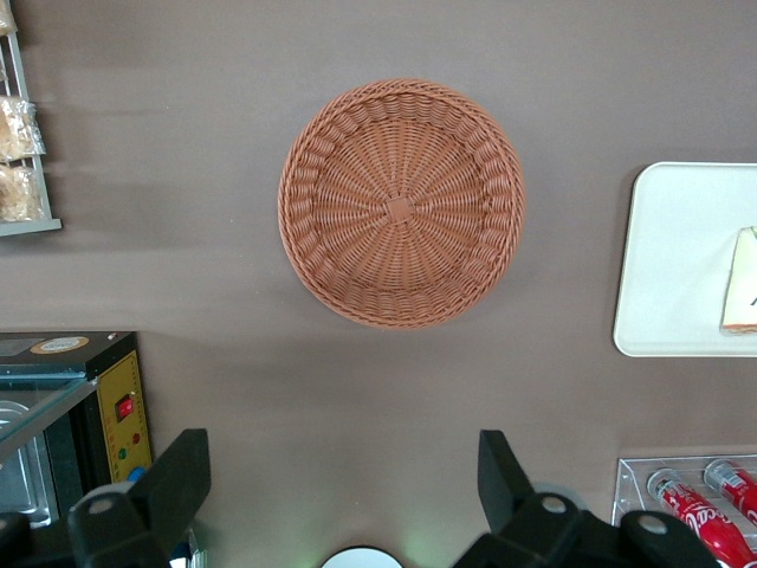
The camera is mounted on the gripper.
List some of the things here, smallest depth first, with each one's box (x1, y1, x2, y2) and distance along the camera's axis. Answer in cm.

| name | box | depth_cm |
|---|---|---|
| clear plastic tray | [0, 400, 58, 528] | 52.7 |
| clear plastic food package | [0, 166, 45, 222] | 54.7 |
| round wicker basket | [278, 79, 525, 328] | 58.1 |
| red soda bottle | [647, 469, 757, 568] | 58.6 |
| white rectangular tray | [614, 162, 757, 356] | 60.6 |
| clear plastic tray | [612, 454, 757, 550] | 68.9 |

